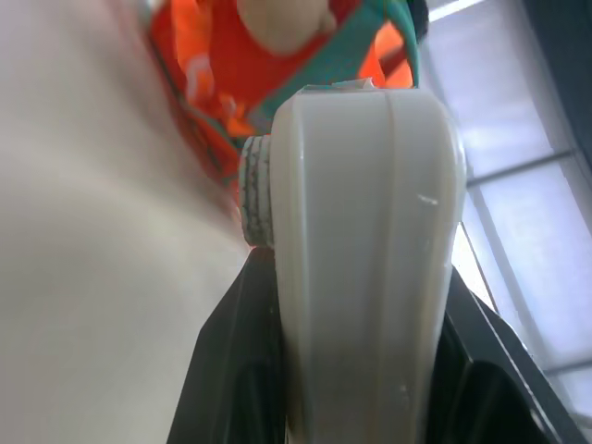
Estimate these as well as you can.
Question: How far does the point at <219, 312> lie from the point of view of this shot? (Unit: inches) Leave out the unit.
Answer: 2.5

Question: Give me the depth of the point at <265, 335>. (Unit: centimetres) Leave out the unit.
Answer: 5.6

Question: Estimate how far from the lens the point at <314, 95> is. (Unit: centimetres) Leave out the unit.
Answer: 6.0

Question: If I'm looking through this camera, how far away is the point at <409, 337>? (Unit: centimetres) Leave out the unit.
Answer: 5.6

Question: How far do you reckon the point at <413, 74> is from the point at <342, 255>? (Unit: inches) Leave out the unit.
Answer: 11.2

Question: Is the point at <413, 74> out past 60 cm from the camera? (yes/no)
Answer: no

